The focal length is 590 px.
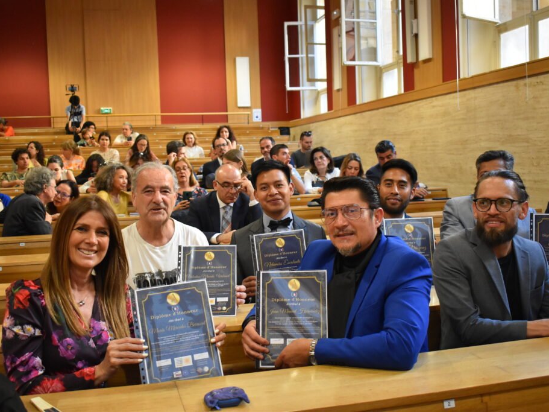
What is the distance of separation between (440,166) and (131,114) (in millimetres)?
10093

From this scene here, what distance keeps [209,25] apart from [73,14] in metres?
3.95

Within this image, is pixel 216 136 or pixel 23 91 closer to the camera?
pixel 216 136

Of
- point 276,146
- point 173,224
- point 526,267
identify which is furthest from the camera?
point 276,146

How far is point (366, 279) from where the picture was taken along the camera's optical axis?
6.88 feet

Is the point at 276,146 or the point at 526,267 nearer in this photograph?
the point at 526,267

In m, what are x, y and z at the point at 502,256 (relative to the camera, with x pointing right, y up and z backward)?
(1.01, -0.22, -2.59)

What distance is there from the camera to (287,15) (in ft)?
58.6

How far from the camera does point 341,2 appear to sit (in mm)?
10738

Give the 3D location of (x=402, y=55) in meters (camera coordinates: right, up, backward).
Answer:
(2.34, 2.75, -10.80)

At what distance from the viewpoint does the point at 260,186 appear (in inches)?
129

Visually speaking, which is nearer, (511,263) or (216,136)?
(511,263)

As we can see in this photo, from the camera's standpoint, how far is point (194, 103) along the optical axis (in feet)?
57.8

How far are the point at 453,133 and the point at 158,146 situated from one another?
7.50 metres

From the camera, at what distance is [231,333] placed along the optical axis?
2514mm

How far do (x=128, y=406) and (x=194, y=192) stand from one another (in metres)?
4.03

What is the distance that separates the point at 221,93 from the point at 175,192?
49.7ft

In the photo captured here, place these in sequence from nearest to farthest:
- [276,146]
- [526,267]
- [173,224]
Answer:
[526,267]
[173,224]
[276,146]

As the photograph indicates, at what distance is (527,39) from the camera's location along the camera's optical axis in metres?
7.84

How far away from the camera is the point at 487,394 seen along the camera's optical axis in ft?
5.79

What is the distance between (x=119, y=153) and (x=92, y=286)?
10610mm

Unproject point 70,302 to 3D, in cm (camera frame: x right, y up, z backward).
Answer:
(-70, -33, -202)

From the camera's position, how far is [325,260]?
2.26m
